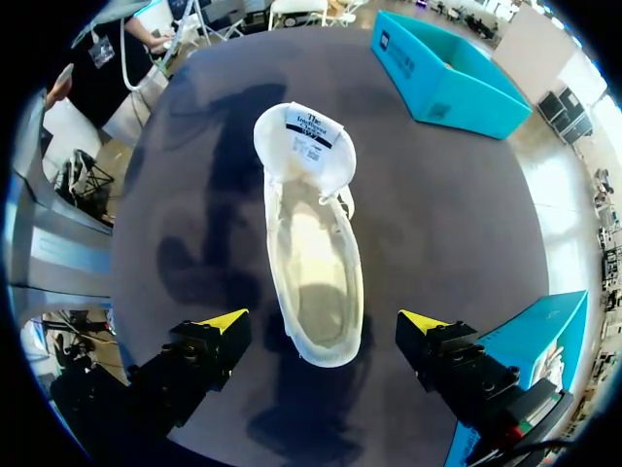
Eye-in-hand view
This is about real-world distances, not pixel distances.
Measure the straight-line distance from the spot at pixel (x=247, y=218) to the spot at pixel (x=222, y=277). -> 3.5 in
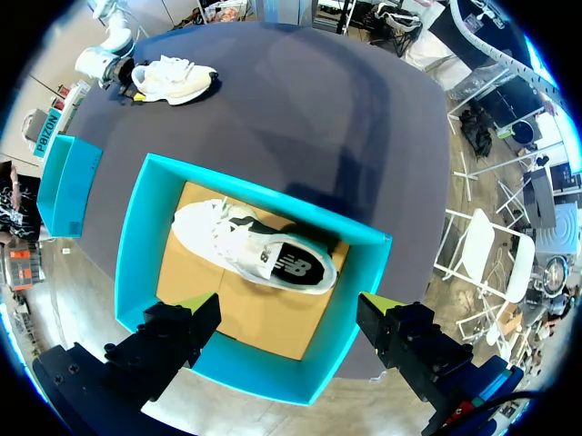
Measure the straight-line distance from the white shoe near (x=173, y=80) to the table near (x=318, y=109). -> 14.2 in
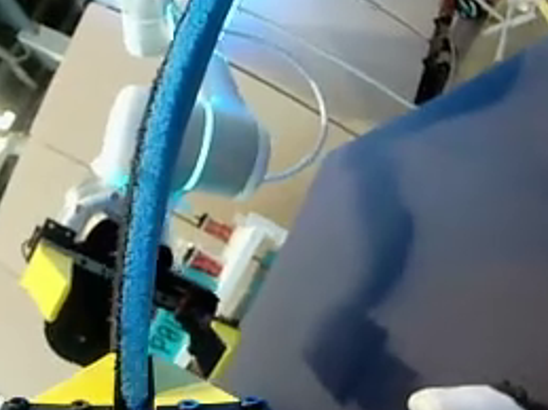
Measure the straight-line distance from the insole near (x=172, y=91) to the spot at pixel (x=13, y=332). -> 103.6 in
